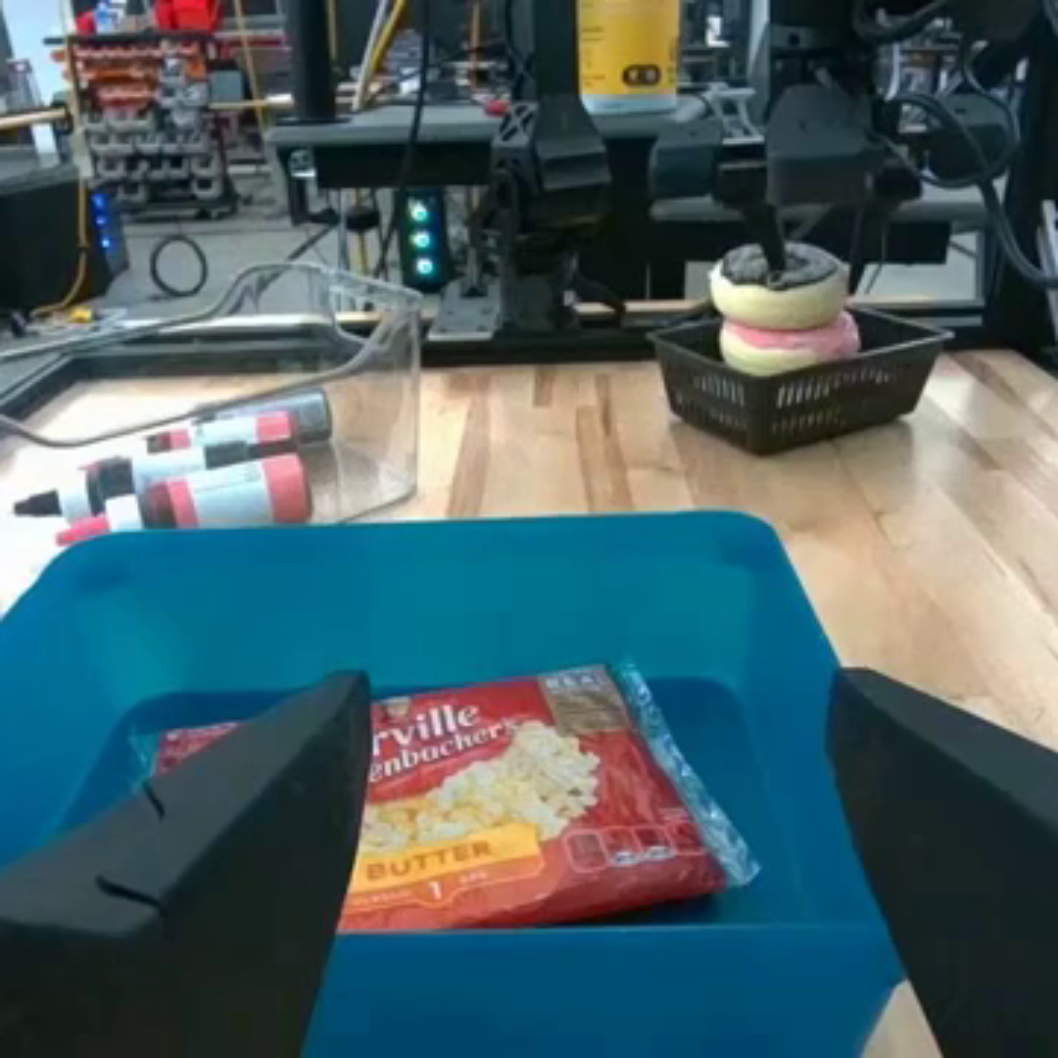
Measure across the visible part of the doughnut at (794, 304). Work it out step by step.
True size ~ 7.6 cm
Opposite edges: (712, 288), (844, 288)
Size in pixels = 844 - 712 = 132 px
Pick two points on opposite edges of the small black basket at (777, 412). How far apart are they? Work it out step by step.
True size ~ 16.1 cm
Opposite edges: (667, 393), (930, 372)
Size in pixels = sqrt((930 - 667)**2 + (393 - 372)**2) = 264 px
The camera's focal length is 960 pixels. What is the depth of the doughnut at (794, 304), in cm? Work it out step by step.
Distance = focal length * true size / size in pixels = 960 * 7.6 / 132 = 55.3 cm
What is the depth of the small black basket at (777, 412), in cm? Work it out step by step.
Distance = focal length * true size / size in pixels = 960 * 16.1 / 264 = 58.5 cm
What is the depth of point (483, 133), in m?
0.98
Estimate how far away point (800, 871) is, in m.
0.28
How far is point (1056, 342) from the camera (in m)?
0.69
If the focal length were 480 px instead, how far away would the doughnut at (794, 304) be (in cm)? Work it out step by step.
Distance = focal length * true size / size in pixels = 480 * 7.6 / 132 = 27.6 cm
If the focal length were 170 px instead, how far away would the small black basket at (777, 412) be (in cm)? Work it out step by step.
Distance = focal length * true size / size in pixels = 170 * 16.1 / 264 = 10.4 cm
